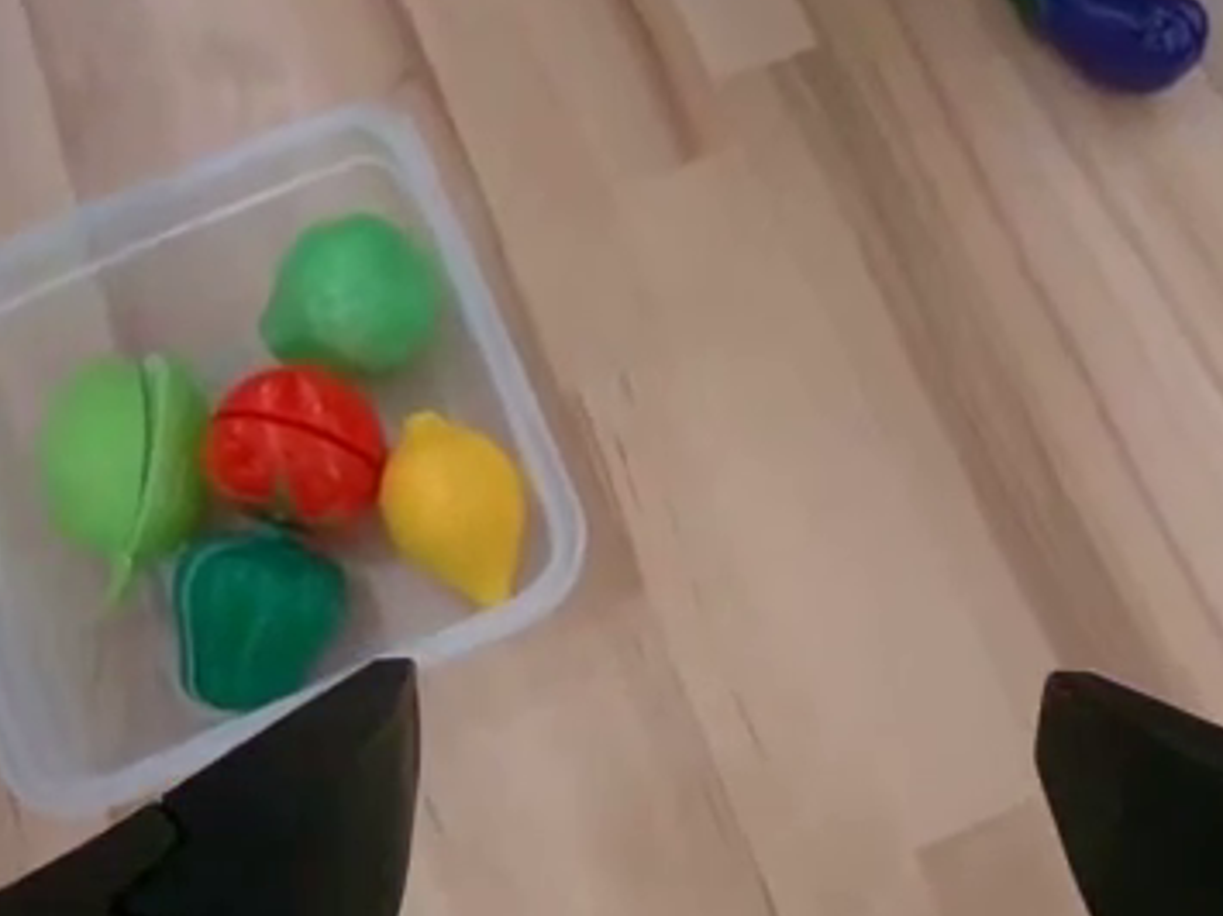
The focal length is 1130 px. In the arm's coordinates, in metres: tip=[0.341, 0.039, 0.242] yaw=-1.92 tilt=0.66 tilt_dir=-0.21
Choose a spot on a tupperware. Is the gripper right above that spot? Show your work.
Tupperware: at (77, 673)
Spot straight below the gripper: (739, 818)
Offset right in the picture ~ -0.216 m
Offset up in the picture ~ 0.046 m
Picture right, in the arm's axes = (cos(yaw), sin(yaw)) = (cos(-1.92), sin(-1.92)) = (-0.342, -0.940)
Picture up, in the arm's axes = (-sin(yaw), cos(yaw)) = (0.940, -0.342)
Move = offset right * picture right + offset up * picture up = -0.216 * (-0.342, -0.940) + 0.046 * (0.940, -0.342) = (0.117, 0.187) m
Target = tip + move = (0.341, 0.039) + (0.117, 0.187) = (0.458, 0.226) m
Distance to move = sqrt(0.117**2 + 0.187**2) = 0.221 m
Lined up (within 0.02 m)? 0.221 >= 0.02, so no
